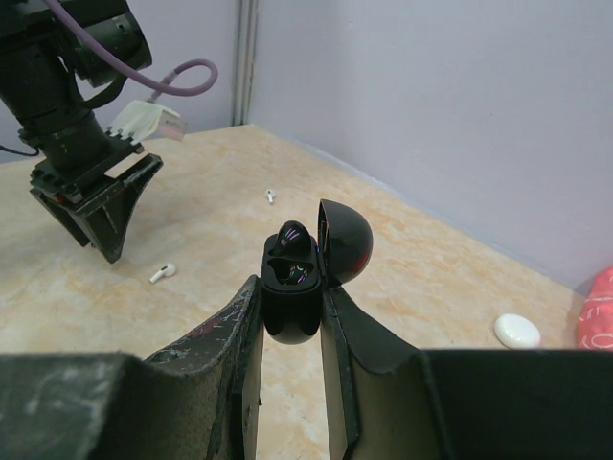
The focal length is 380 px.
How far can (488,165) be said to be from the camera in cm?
57.7

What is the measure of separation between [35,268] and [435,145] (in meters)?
0.586

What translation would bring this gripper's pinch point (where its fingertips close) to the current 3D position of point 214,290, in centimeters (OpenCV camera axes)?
(-9.9, 4.4, 26.7)

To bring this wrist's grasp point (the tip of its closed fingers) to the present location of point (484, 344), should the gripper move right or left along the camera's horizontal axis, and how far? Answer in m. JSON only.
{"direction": "right", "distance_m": 0.202}

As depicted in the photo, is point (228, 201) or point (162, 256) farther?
point (228, 201)

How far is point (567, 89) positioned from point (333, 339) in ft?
1.814

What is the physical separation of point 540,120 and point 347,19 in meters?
0.371

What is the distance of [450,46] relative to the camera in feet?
1.845

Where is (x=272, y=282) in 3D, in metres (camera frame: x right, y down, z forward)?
(-0.011, 0.016, 0.126)

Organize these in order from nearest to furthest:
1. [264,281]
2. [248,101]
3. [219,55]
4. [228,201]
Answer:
[264,281] < [228,201] < [219,55] < [248,101]

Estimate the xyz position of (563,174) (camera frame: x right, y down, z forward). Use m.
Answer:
(0.354, -0.080, 0.511)

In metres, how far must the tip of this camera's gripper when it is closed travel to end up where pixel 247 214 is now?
0.422

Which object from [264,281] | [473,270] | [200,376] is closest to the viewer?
[200,376]

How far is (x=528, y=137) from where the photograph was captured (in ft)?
1.731

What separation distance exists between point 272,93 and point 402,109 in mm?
333

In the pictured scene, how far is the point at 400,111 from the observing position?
25.68 inches

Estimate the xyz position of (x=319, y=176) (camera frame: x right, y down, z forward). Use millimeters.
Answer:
(25, -106, 706)

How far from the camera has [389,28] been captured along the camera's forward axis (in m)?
0.619

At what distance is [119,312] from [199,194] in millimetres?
257

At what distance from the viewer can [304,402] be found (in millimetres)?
323

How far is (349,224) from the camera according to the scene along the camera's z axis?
13.2cm

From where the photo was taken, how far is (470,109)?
0.571 metres

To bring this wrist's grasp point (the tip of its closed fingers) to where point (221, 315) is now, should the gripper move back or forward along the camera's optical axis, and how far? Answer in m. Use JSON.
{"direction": "back", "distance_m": 0.047}

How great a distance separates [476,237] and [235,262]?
0.397m

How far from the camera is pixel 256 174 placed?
26.39 inches

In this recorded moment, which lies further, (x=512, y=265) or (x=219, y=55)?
(x=219, y=55)

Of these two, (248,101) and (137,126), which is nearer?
(137,126)
